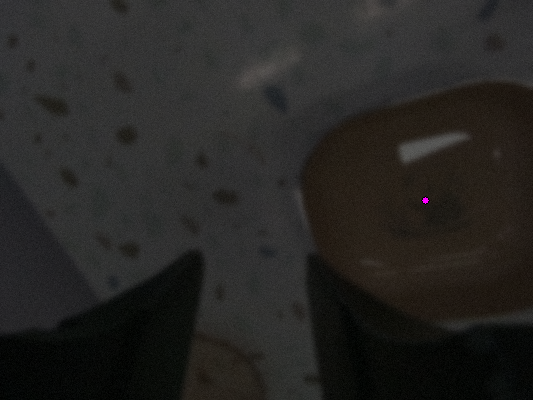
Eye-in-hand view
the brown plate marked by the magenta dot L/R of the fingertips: Right
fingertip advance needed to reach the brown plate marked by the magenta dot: 6.3 cm
